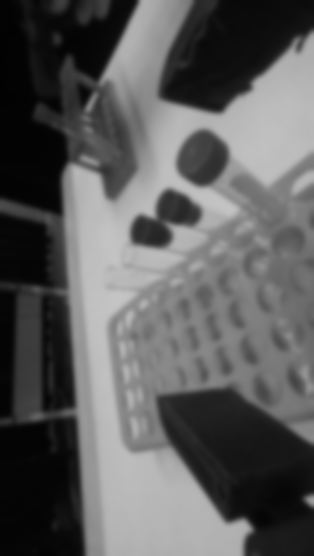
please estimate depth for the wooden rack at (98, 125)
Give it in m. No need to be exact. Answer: 0.49 m
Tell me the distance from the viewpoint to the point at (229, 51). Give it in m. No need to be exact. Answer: 0.07 m
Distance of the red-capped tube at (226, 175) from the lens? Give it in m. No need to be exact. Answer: 0.12 m
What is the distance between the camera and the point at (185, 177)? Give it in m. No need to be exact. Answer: 0.12 m
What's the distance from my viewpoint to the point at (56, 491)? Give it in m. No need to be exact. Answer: 1.51 m
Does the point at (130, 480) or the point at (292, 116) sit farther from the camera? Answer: The point at (130, 480)
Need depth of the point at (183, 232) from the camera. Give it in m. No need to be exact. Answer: 0.17 m
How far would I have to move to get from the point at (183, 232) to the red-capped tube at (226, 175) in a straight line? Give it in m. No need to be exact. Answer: 0.05 m
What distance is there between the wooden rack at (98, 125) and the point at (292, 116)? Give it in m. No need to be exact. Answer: 0.37 m
